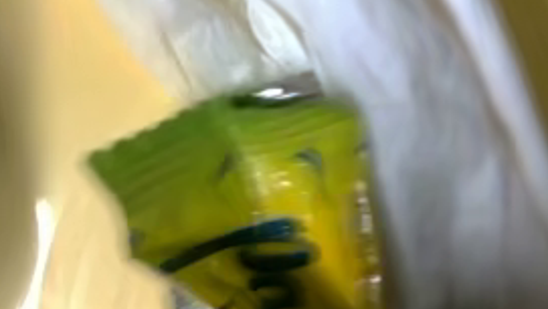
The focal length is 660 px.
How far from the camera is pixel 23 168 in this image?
0.10 metres

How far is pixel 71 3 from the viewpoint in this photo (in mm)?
98

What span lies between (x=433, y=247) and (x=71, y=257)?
54 mm

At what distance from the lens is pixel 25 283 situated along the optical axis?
0.10 meters

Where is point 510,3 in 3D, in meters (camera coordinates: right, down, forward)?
(0.034, -0.022, 0.089)

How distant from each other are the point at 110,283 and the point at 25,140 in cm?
2.4

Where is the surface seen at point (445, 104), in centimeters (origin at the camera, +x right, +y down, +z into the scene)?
(2.3, -0.7, 8.7)

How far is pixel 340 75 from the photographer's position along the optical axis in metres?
0.09

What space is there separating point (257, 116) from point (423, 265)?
0.03 meters

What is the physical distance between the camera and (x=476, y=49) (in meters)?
0.09

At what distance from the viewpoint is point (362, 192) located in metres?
0.09

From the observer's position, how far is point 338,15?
0.287 feet

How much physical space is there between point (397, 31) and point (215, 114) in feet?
0.09

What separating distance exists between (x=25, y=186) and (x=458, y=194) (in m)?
0.06

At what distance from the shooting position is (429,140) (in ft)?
0.29

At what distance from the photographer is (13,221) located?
4.11 inches

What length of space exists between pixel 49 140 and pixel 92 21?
1.9 cm

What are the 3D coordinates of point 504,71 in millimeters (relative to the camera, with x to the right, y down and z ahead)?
(32, -12, 87)
